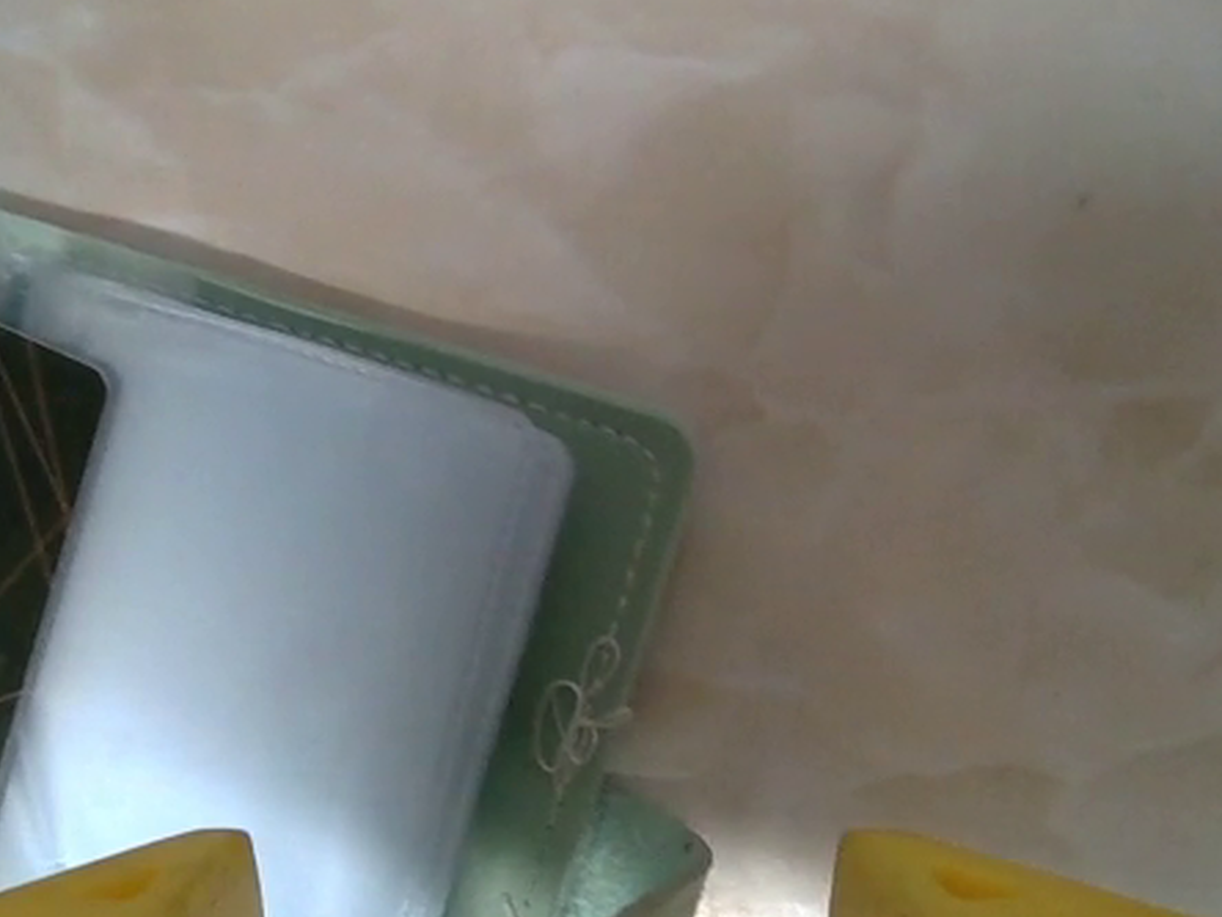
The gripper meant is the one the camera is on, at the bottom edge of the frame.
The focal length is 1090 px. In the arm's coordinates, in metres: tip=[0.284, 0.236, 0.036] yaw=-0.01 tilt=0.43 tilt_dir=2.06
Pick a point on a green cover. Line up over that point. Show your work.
Green cover: at (543, 805)
Going straight down, the gripper lands at: (598, 773)
Offset right in the picture ≈ -0.007 m
Offset up in the picture ≈ -0.004 m
Picture right, in the arm's axes = (cos(yaw), sin(yaw)) = (cos(-0.01), sin(-0.01)) = (1.000, -0.010)
Picture up, in the arm's axes = (-sin(yaw), cos(yaw)) = (0.010, 1.000)
Move = offset right · picture right + offset up · picture up = -0.007 · (1.000, -0.010) + (-0.004) · (0.010, 1.000) = (-0.007, -0.004) m
Target = tip + move = (0.284, 0.236) + (-0.007, -0.004) = (0.277, 0.232) m
Distance to move = √((-0.007)² + (-0.004)²) = 0.008 m
Lined up before the move (within 0.02 m)? 0.008 < 0.02, so yes
